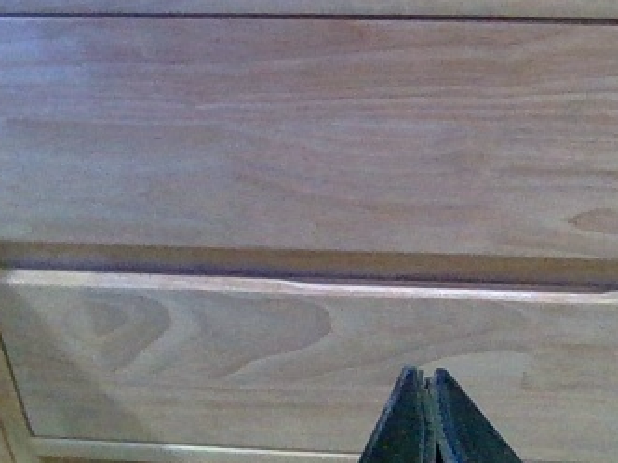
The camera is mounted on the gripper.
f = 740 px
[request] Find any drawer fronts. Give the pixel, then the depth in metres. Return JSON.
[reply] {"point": [414, 129], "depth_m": 0.364}
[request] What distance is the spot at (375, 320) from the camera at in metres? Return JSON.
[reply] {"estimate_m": 0.434}
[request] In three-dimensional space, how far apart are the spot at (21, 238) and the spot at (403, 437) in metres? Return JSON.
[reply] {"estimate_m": 0.394}
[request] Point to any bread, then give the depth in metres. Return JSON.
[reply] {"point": null, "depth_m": null}
